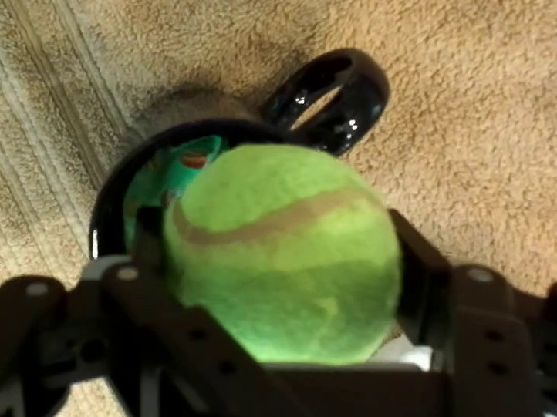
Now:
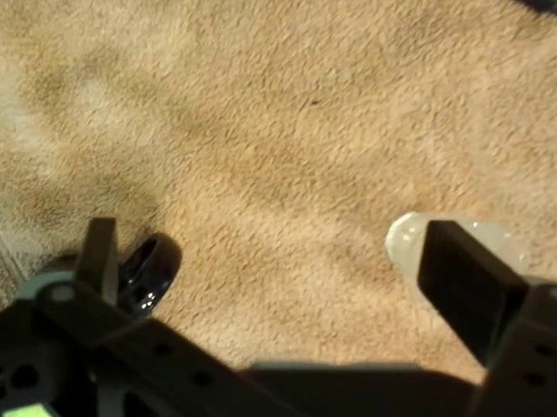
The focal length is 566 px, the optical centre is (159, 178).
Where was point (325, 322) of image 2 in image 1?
[515, 190]
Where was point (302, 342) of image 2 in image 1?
[486, 214]
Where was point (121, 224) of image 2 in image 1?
[263, 48]
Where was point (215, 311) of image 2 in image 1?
[376, 170]
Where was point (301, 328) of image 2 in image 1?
[487, 196]
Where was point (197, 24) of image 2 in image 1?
out of view
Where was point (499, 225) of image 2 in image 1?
out of view
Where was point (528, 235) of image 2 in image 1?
out of view
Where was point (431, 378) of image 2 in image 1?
on the gripper
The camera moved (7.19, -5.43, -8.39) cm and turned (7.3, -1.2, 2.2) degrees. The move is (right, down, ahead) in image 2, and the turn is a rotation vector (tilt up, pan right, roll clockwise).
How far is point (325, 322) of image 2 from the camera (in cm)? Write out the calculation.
In image 1: (515, 190)
Lens distortion: small
Corrected for the turn = (515, 190) rotated by (-7.3, 1.2, -2.2) degrees = (537, 249)
Shift in x = 537 − 325 = 212 px
Pixels from centre = 537 − 159 = 378 px
Depth = (focal length × move right − pixels from centre × move ahead) / shift = (566 × 7.19 − 378 × (-8.39)) / 212 = (4069.54 − (-3171.42)) / 212 = 7240.96 / 212 = 34.2 cm
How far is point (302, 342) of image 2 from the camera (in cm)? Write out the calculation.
In image 1: (486, 214)
Lens distortion: small
Corrected for the turn = (486, 214) rotated by (-7.3, 1.2, -2.2) degrees = (510, 275)
Shift in x = 510 − 302 = 208 px
Pixels from centre = 510 − 159 = 351 px
Depth = (focal length × move right − pixels from centre × move ahead) / shift = (566 × 7.19 − 351 × (-8.39)) / 208 = (4069.54 − (-2944.89)) / 208 = 7014.43 / 208 = 33.7 cm
